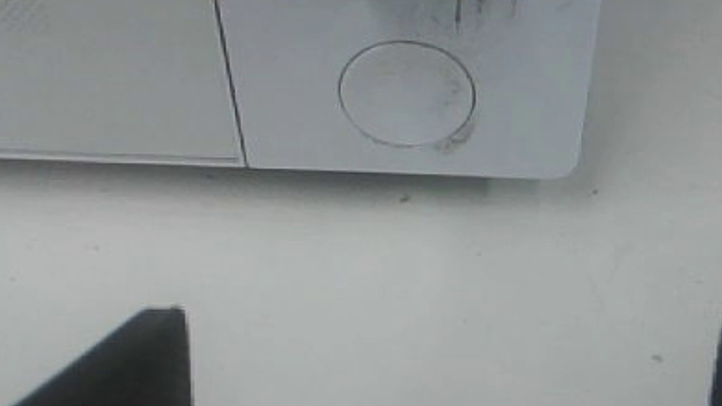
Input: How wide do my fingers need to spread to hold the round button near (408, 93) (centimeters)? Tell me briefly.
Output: Looks like 3.6 cm.
